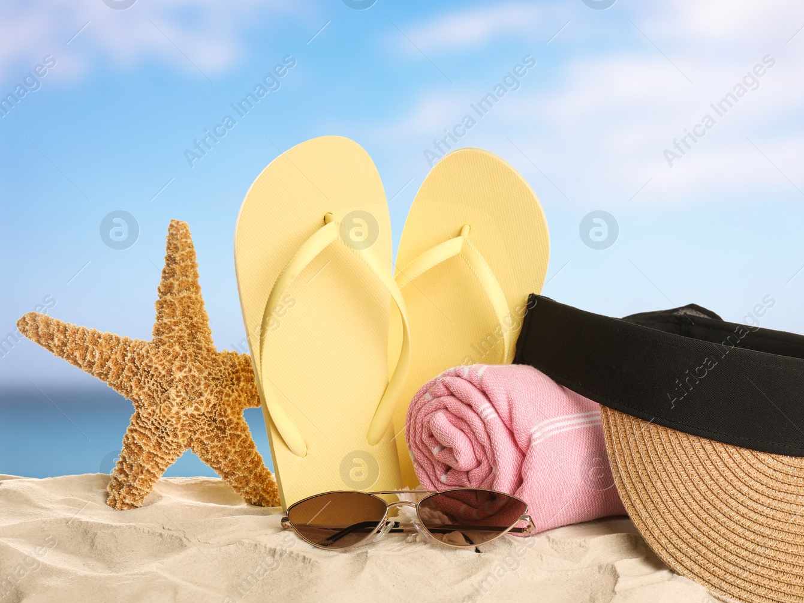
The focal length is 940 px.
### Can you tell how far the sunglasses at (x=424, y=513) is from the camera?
around 54.7cm

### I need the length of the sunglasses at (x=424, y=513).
around 14.4cm

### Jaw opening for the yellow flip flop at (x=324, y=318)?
around 10.6cm

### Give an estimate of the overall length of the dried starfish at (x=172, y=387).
around 18.8cm

